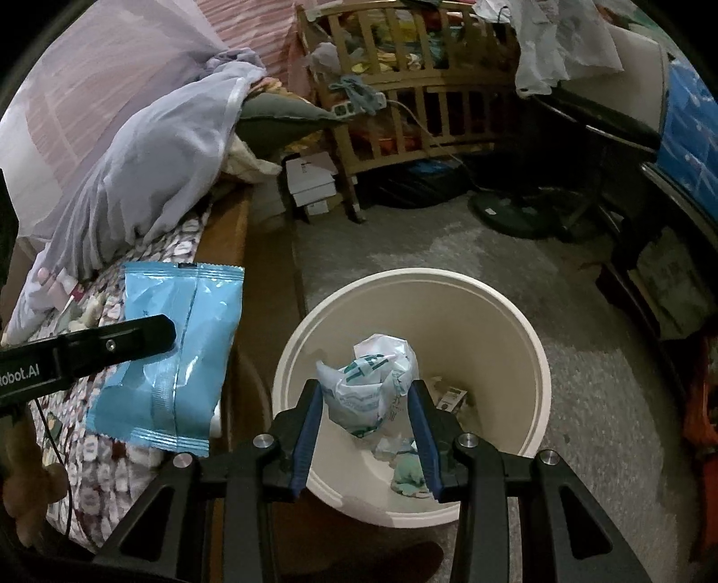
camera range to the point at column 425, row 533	403 mm.
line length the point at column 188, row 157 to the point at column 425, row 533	738 mm.
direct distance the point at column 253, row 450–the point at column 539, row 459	86 mm.
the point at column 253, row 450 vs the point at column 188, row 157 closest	The point at column 253, row 450.
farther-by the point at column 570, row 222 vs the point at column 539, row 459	680 mm.
